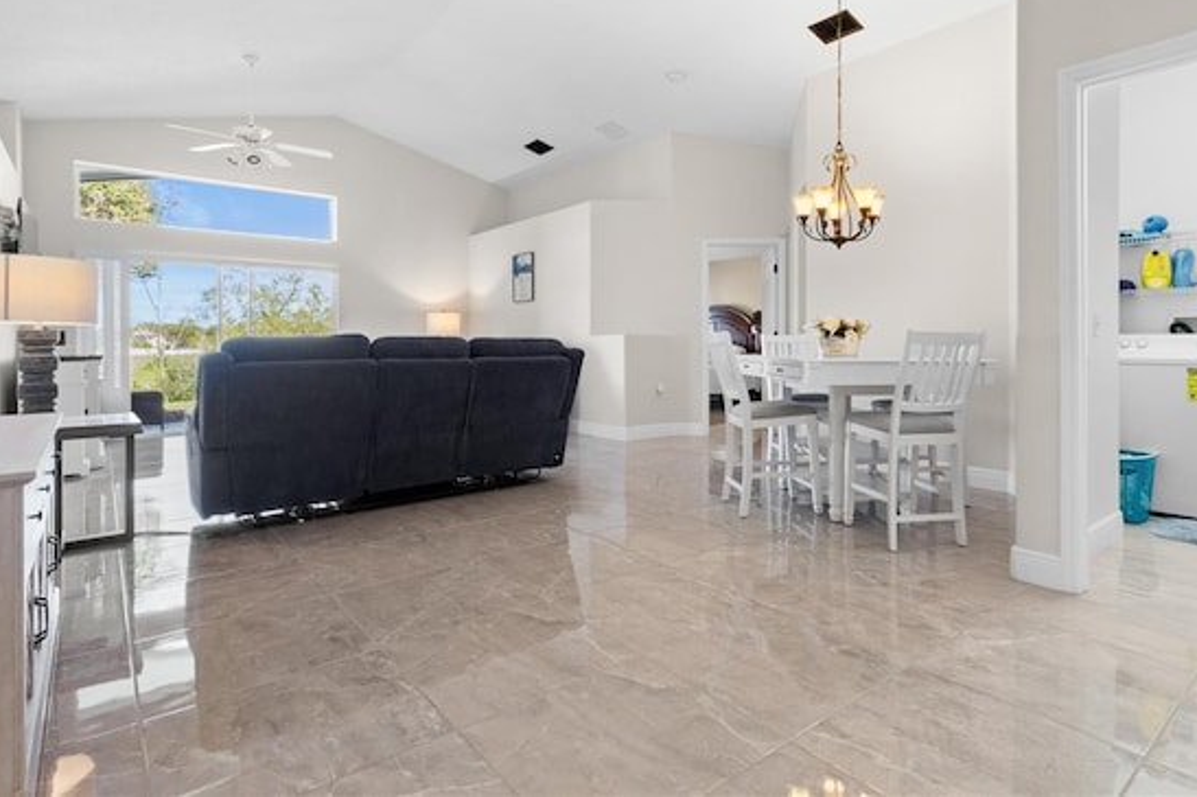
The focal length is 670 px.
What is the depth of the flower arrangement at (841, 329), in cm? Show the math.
Endpoints: (815, 328), (868, 328)
True size ≈ 31.4 cm
Size in the image = 868 - 815 = 53 px
Distance = focal length * true size / size in the image = 670 * 31.4 / 53 = 396.9 cm
